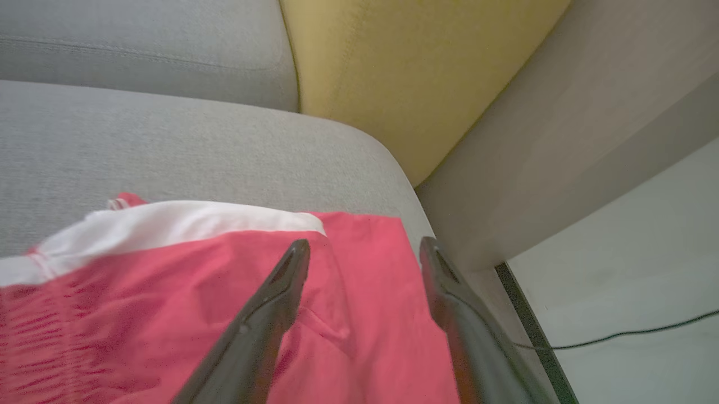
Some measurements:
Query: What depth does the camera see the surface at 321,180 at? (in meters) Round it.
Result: It's 0.28 meters away.
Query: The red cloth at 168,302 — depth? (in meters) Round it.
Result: The camera is 0.14 meters from the red cloth at 168,302.
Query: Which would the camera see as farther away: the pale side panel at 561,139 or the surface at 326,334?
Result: It's the pale side panel at 561,139.
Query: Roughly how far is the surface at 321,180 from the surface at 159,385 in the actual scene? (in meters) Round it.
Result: Best guess: 0.20 meters.
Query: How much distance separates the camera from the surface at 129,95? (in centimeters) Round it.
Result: The depth is 26 centimeters.
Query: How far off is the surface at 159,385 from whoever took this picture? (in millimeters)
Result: 125 millimeters from the camera.
